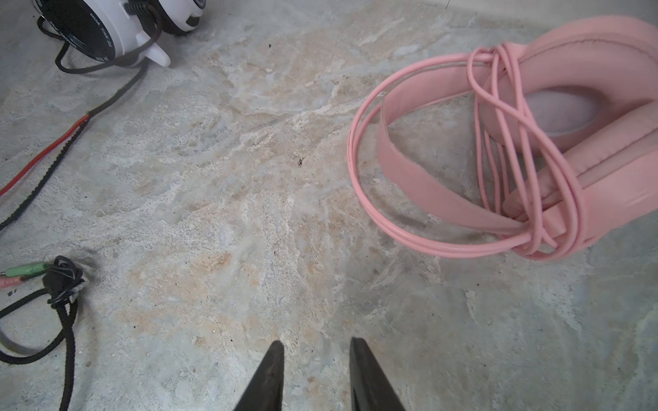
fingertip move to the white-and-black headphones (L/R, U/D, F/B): 20.1 cm left, 14.4 cm up, 23.1 cm forward
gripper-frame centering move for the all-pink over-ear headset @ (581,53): 18.0 cm right, 11.2 cm up
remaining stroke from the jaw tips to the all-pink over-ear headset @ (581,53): 12.4 cm
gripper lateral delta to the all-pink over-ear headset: 18.0 cm right
